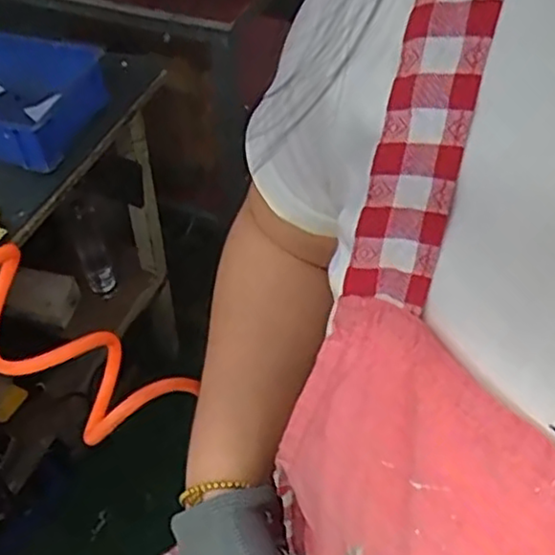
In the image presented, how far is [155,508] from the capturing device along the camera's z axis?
4.682 feet

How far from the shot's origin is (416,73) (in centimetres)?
22.3

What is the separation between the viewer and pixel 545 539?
0.21 m

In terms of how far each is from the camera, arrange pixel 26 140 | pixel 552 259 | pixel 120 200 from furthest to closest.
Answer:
pixel 120 200 > pixel 26 140 > pixel 552 259

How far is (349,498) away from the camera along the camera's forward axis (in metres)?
0.26

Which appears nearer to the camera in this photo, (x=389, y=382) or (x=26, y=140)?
(x=389, y=382)

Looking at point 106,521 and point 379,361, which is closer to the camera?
point 379,361

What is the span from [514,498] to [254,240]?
255mm

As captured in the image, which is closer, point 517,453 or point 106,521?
point 517,453

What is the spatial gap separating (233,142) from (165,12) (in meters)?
0.41

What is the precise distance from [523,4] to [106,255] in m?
1.21

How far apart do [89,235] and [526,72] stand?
1.16 m

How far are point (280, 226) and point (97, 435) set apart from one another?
0.17 meters

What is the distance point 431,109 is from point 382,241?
0.04 meters

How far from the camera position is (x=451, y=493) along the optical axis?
0.23 m

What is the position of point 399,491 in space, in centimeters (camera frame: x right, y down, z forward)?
(4.2, 7.4, 23.9)

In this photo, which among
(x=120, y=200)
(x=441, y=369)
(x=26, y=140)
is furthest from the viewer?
(x=120, y=200)

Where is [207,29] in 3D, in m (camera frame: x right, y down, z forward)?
(-0.113, -0.394, 1.109)

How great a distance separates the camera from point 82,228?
1281mm

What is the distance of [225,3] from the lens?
1160 millimetres

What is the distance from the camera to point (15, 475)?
43.67 inches

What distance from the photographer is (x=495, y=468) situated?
0.22m

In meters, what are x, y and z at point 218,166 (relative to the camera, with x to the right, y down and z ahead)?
(-0.133, -0.248, 1.561)
